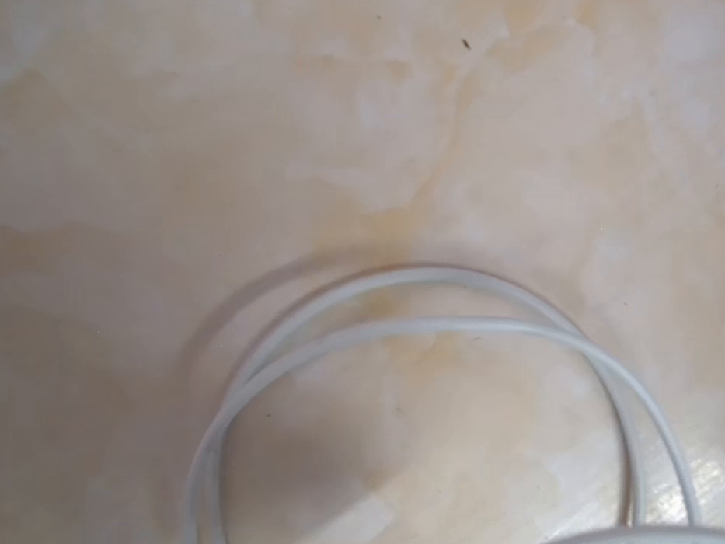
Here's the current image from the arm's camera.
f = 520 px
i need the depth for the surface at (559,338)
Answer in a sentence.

The range from the camera to the surface at (559,338) is 11.8 centimeters.

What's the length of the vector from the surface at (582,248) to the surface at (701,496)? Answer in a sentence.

Between the surface at (582,248) and the surface at (701,496), the distance is 6.7 centimeters.

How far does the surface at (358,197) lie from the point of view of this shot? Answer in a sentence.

The surface at (358,197) lies at roughly 11.8 centimeters from the camera.

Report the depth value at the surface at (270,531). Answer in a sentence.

The camera is separated from the surface at (270,531) by 11.8 centimeters.

